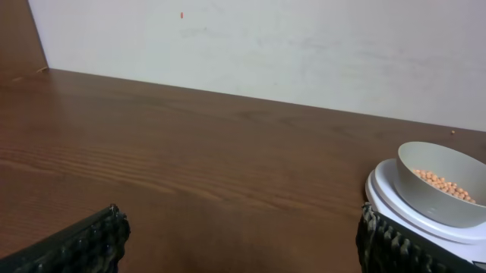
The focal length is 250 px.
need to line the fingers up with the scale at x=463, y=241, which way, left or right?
Right
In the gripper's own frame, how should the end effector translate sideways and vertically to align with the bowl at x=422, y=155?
Right: 9.6 in / down: 3.9 in
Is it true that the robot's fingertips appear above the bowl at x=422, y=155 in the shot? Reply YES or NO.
NO
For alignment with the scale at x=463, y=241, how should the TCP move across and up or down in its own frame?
Right: 9.5 in / down: 6.0 in
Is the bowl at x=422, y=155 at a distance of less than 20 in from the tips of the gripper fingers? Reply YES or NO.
YES
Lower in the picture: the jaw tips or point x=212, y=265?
Point x=212, y=265
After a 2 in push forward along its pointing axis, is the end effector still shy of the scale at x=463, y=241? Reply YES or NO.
YES
